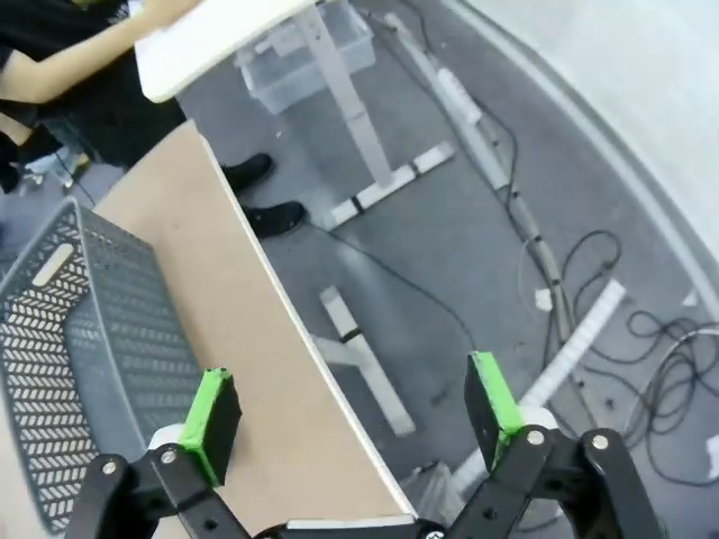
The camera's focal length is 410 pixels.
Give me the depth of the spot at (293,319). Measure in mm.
It's about 375 millimeters away.
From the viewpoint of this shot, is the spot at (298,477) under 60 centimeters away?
yes
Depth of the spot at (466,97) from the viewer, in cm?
Roughly 132.1 centimeters.
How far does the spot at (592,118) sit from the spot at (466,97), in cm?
My estimate is 45.9 centimeters.
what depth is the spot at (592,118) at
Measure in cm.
Somewhere near 118.2 centimeters.
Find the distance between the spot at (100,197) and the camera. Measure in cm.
About 177.1 centimeters.
